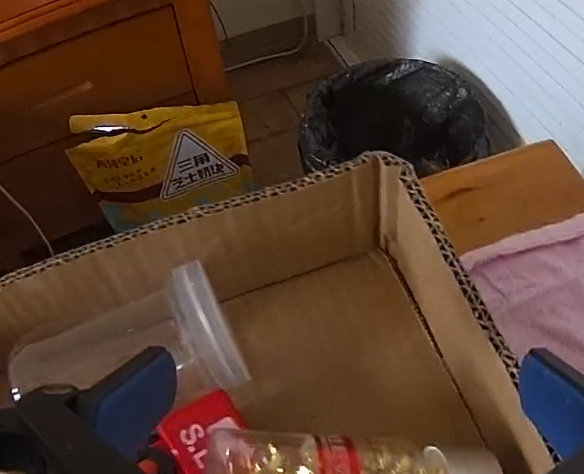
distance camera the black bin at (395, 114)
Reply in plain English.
The black bin at (395, 114) sits about 854 mm away.

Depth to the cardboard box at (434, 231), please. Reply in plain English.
I'd say 204 mm.

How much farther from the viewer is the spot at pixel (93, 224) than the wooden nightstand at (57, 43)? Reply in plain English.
Roughly 261 mm farther from the camera.

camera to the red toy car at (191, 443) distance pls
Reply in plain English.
Maybe 201 mm.

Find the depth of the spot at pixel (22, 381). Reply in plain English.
About 202 mm from the camera.

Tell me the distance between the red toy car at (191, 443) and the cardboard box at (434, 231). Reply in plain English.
Looks like 116 mm.

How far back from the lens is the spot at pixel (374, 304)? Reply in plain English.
Depth: 258 mm.

